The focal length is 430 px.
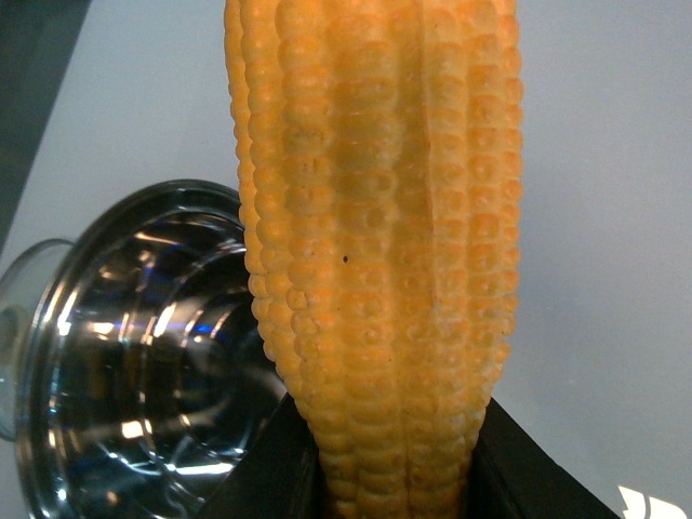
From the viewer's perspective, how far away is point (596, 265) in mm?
292

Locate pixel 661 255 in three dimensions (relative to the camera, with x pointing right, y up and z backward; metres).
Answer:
(0.205, 0.006, -0.278)

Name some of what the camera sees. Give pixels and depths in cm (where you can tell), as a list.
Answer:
- corn (378,249): 6.2 cm
- pot (142,358)

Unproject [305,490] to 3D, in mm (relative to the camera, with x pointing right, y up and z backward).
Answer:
(-6, -31, -59)

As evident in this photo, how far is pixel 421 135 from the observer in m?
0.061

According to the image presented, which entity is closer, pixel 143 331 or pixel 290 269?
pixel 290 269

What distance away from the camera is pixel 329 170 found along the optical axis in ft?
0.203

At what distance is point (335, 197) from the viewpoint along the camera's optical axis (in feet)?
0.204

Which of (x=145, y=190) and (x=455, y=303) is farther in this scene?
(x=145, y=190)

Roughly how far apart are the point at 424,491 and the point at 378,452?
0.011m

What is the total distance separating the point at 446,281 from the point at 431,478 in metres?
0.031

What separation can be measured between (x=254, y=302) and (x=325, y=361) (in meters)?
0.016

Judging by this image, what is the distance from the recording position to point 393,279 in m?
0.062

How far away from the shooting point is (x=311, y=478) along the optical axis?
0.063m

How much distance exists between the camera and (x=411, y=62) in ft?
0.197

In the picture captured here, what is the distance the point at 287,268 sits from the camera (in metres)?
0.065
